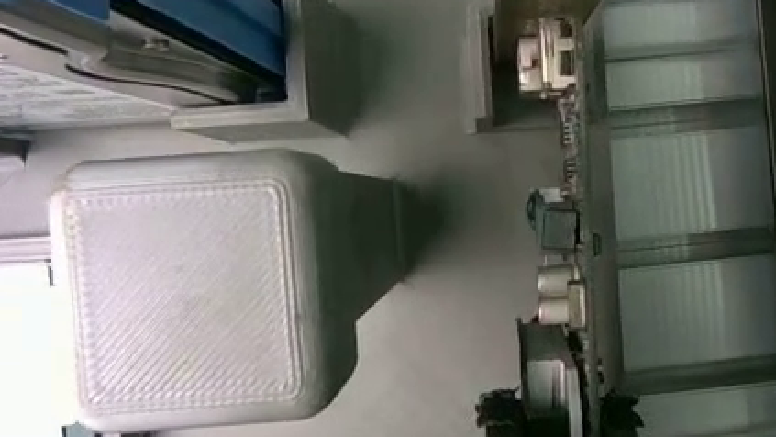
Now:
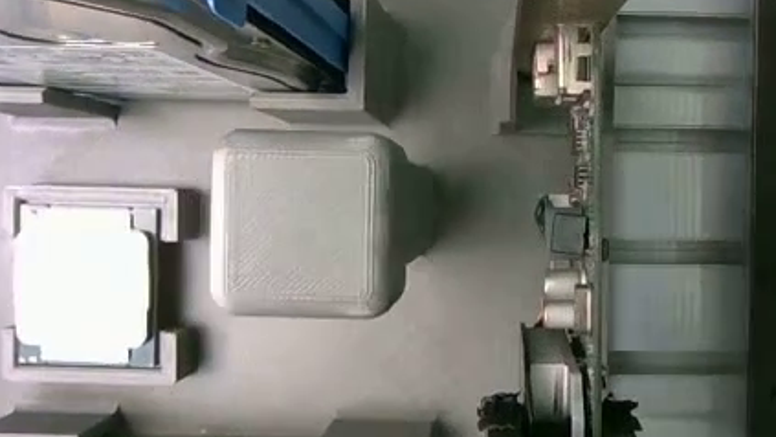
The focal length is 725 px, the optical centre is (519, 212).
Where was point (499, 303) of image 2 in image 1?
[493, 327]
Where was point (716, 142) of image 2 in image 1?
[723, 115]
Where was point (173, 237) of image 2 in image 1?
hidden
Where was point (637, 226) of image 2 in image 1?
[642, 222]
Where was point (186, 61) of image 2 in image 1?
[60, 77]
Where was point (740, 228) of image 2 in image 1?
[762, 212]
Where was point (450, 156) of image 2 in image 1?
[419, 163]
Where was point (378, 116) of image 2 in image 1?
[330, 125]
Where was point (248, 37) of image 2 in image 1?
[135, 38]
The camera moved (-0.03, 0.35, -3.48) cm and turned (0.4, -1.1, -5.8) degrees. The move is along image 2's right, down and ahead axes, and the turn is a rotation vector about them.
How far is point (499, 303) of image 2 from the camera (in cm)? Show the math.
In image 1: (493, 327)
Lens distortion: small
With the camera's turn undone = (493, 327) rotated by (-0.4, 1.1, 5.8) degrees = (495, 330)
Parallax in y = 330 - 303 = 27 px
Pixels from centre = 330 - 212 = 118 px
Depth = (focal length × move down - pixels from centre × move ahead) / parallax = (725 × 0.35 - 118 × (-3.48)) / 27 = (253.75 - (-410.64)) / 27 = 664.39 / 27 = 24.6 cm
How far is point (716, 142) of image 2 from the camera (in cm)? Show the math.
In image 1: (723, 115)
Lens distortion: small
With the camera's turn undone = (723, 115) rotated by (-0.4, 1.1, 5.8) degrees = (746, 142)
Parallax in x = 746 - 716 = 30 px
Pixels from centre = 746 - 519 = 227 px
Depth = (focal length × move right - pixels from centre × move ahead) / parallax = (725 × (-0.03) - 227 × (-3.48)) / 30 = (-21.75 - (-789.96)) / 30 = 768.21 / 30 = 25.6 cm
